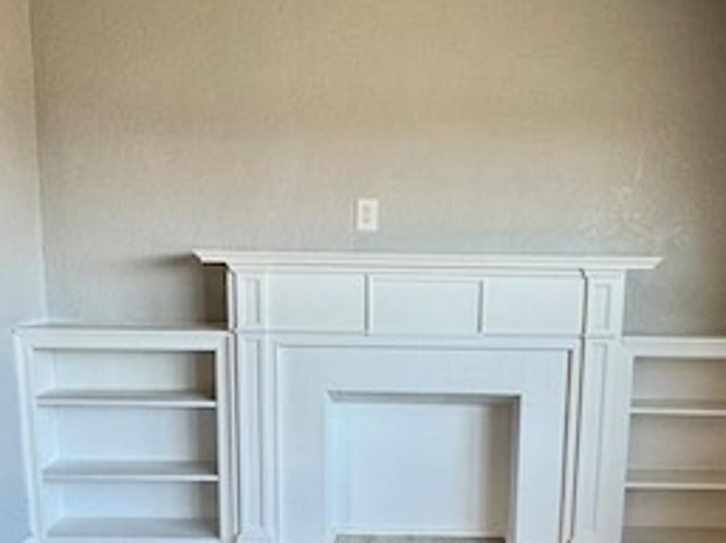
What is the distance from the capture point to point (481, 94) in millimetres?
3329

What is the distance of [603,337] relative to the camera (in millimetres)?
3000

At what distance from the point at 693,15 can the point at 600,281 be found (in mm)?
1222

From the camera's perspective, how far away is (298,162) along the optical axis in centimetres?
339

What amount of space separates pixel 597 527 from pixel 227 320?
1.81 metres

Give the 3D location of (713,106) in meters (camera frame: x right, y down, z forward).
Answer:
(1.53, -0.69, 3.24)

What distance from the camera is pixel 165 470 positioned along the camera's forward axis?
3243 mm

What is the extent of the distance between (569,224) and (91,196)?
211 centimetres

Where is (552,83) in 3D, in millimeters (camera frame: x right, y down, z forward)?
(835, -778, 3306)

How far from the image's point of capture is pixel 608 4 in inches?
129

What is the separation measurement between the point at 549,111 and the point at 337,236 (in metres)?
1.07

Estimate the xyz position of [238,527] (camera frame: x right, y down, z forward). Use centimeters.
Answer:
(-53, 112, 312)

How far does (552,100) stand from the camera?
3305 millimetres

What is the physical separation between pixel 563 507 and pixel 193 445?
169cm

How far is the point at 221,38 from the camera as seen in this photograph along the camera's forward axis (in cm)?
341

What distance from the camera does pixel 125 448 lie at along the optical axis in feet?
11.2

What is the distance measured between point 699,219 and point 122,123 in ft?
8.40

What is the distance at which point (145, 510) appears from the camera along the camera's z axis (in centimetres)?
340
